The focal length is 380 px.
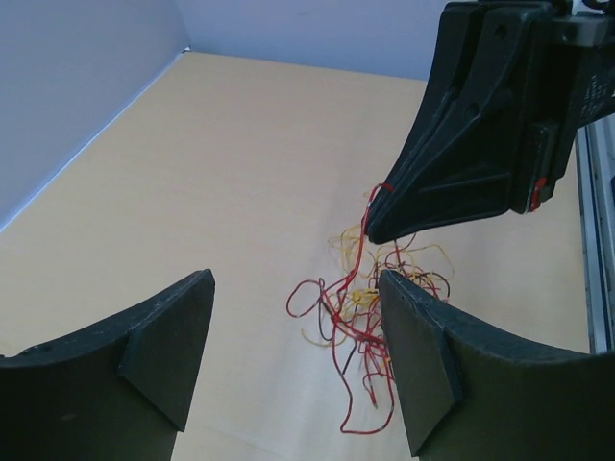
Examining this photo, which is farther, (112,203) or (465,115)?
(112,203)

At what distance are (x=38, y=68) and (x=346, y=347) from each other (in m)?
0.544

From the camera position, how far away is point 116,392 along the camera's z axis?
0.078 m

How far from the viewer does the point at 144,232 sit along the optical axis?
47.8 centimetres

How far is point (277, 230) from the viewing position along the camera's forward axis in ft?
1.531

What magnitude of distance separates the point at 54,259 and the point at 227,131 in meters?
0.299

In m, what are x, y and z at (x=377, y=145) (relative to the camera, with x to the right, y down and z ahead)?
(0.098, -0.132, 0.548)

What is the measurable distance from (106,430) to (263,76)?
69.3cm

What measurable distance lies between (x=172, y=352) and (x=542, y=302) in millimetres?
398

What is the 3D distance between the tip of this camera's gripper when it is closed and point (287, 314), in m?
0.259

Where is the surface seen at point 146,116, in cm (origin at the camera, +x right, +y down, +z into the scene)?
(-27.7, -20.1, 63.1)

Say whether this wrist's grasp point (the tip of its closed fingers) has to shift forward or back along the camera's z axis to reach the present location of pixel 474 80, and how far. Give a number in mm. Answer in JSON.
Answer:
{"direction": "forward", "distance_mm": 28}

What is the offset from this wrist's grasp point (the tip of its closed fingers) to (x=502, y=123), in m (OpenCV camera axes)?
(0.100, -0.071, 0.034)

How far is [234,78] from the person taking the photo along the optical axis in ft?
2.244

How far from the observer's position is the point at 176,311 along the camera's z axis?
0.110 m

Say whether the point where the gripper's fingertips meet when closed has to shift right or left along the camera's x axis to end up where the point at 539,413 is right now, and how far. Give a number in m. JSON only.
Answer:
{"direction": "right", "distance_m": 0.038}

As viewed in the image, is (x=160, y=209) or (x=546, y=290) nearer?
(x=546, y=290)

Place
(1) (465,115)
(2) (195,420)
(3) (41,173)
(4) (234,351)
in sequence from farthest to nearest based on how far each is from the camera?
(3) (41,173) > (4) (234,351) > (2) (195,420) > (1) (465,115)

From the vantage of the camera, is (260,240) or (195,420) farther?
(260,240)

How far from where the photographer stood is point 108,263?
1.488 feet

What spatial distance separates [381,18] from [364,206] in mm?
347

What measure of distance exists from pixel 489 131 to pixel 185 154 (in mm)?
475

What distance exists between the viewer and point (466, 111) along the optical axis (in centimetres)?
18.1

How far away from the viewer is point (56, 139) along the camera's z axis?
0.553 m

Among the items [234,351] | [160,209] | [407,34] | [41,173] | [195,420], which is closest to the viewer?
[195,420]

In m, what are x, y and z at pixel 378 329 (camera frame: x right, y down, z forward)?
(0.069, 0.095, 0.380)

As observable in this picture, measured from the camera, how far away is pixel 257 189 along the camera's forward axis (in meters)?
0.511
